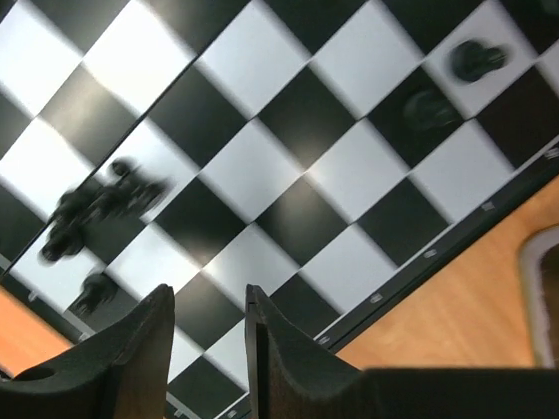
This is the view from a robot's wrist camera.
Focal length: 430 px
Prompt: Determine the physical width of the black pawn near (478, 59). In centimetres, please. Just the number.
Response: 1.9

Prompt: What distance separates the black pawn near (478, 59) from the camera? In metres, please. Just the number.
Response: 0.157

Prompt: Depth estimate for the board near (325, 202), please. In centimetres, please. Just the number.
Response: 18.7

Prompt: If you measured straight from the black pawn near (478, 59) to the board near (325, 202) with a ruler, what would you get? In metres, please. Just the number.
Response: 0.077

